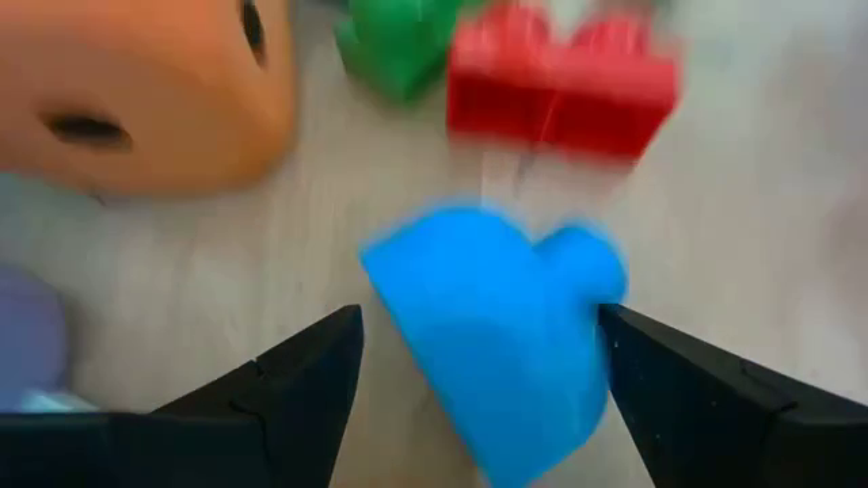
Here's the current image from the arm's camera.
[request] To switch this shot from landscape to portrait, suppose you rotate it a quarter turn to the right, clockwise. Would the green brick at (400, 49) then sit above or below the red brick at (563, 88)?
[reply] above
[request] Scanning the photo from the right edge inward, does the red brick at (563, 88) show up later than the green brick at (400, 49)?
[reply] no
